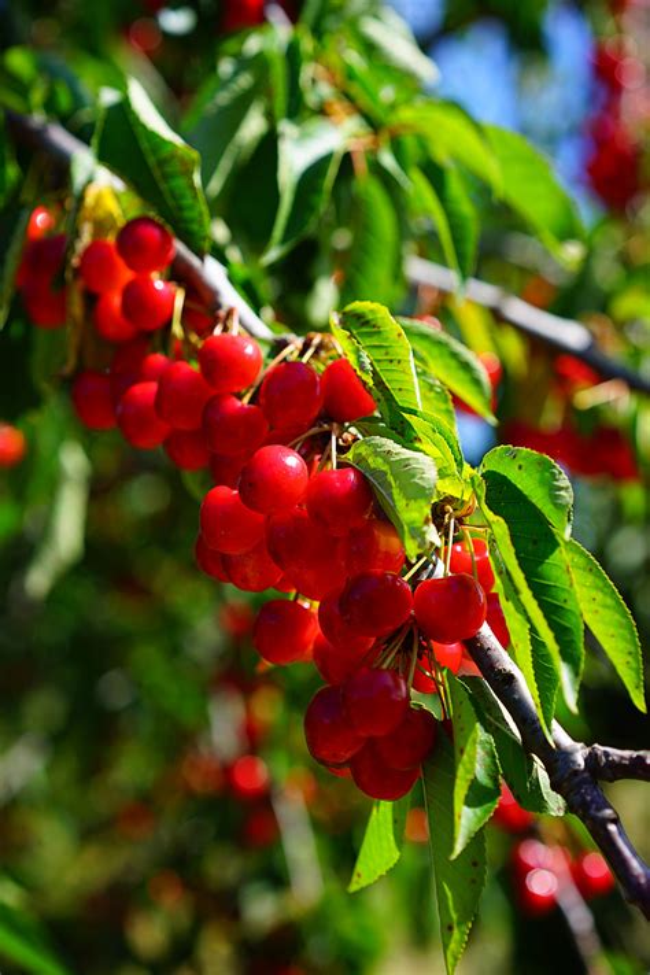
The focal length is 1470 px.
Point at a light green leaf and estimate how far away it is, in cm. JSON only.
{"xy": [154, 162], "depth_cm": 44.8}
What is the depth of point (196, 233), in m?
0.45
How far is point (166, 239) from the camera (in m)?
0.45
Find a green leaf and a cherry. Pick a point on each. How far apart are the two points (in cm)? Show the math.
Green leaf: at (542, 557), depth ≈ 34.2 cm
Cherry: at (329, 728), depth ≈ 37.0 cm
Difference in the image plane ≈ 6.6 cm
Depth difference = 37.0 - 34.2 = 2.8 cm
Distance = sqrt(difference in the image plane^2 + depth difference^2) = sqrt(6.6^2 + 2.8^2) = 7.2 cm
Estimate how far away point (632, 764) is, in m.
0.33
